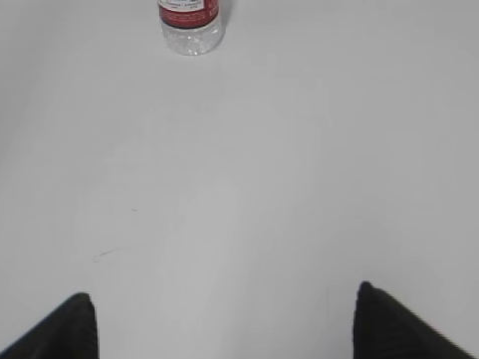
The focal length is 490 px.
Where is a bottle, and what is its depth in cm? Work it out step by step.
Location: (192, 25)
Opposite edges: (162, 27), (222, 27)
Size in the image = 222 - 162 = 60 px
Actual size ≈ 6.2 cm
Distance from the camera = focal length * actual size / size in the image = 490 * 6.2 / 60 = 50.6 cm
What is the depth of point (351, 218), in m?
0.40
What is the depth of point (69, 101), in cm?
49.3
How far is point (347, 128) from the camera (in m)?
0.45
